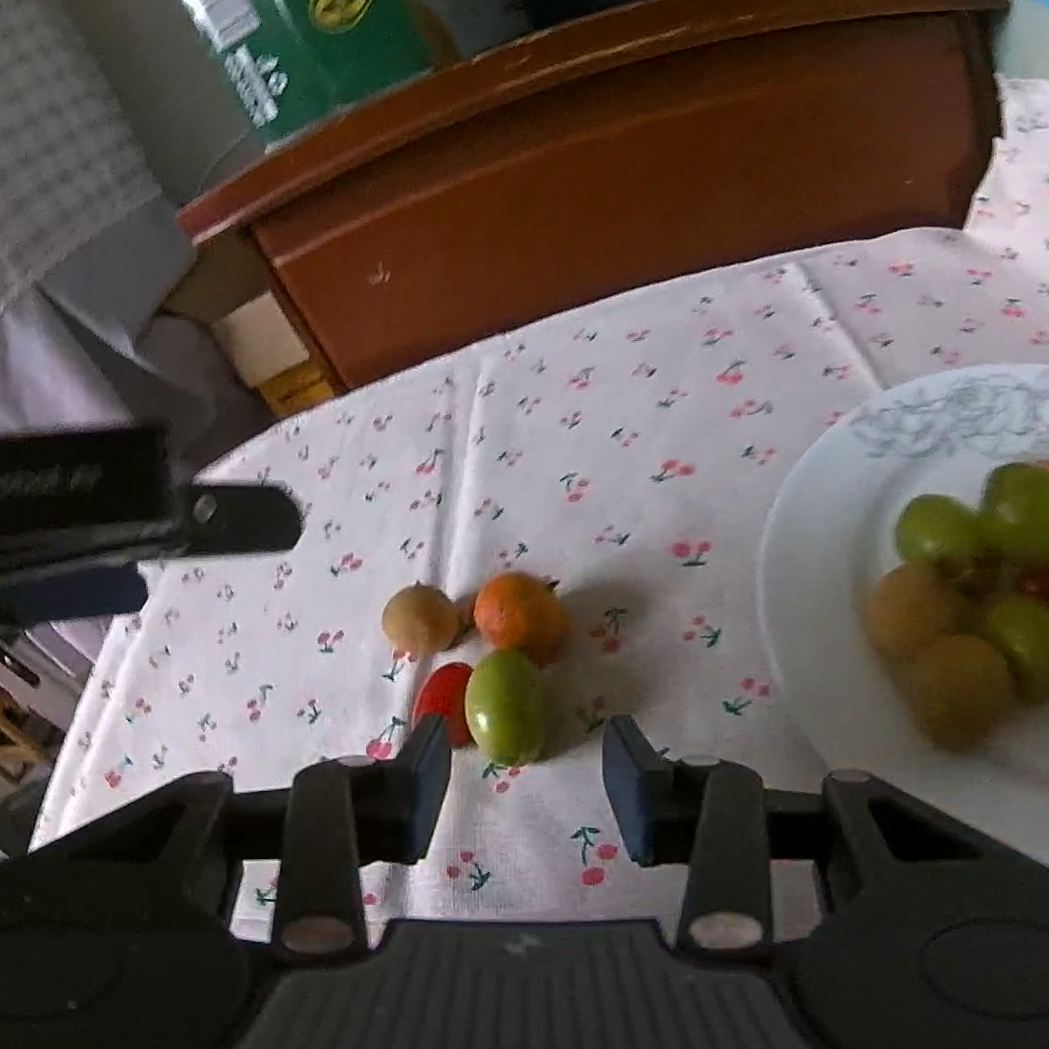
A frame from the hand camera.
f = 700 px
The green fruit located at [501, 700] wider than 10 mm? True or false?
Answer: True.
From the camera's view, to reach the white plate located at [931, 435], which way must the green fruit located at [501, 700] travel horizontally?
Answer: right
left or right: which way does the green fruit located at [501, 700] go to reach the kiwi located at [910, 607]?
Answer: right
